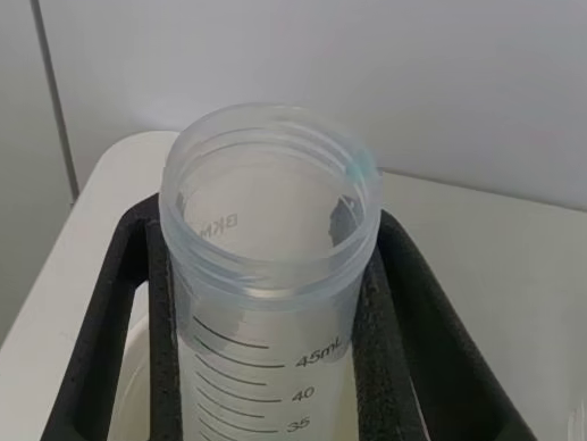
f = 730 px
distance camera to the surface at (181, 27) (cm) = 29.1
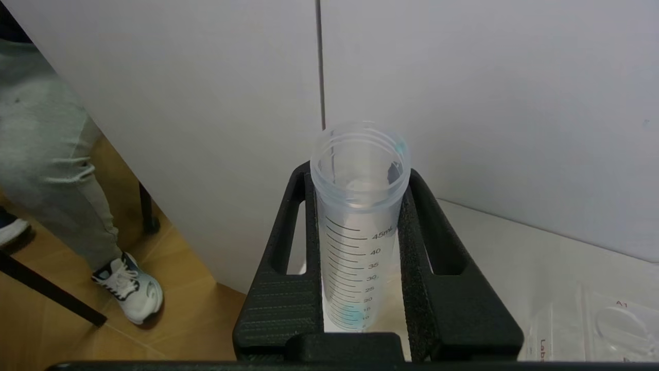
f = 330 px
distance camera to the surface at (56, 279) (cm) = 118.9
